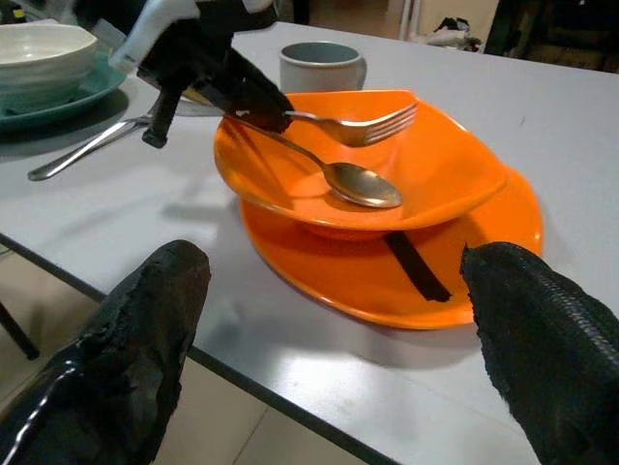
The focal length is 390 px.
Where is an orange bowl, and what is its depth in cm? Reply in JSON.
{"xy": [446, 169], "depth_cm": 27.5}
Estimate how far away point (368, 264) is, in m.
0.25
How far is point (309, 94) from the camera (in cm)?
31.4
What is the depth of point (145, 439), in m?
0.07
